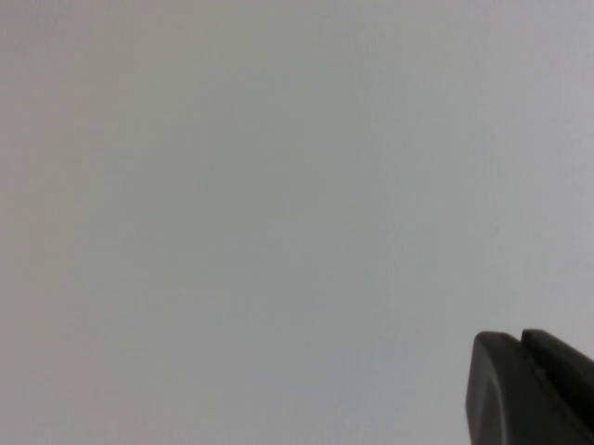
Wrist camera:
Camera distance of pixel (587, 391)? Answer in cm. 8.6
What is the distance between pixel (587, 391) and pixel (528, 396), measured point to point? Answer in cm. 1.0
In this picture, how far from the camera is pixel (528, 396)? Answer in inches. 3.3
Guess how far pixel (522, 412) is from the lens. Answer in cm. 8.0
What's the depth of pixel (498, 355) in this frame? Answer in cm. 9.8
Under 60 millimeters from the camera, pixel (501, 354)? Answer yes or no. no
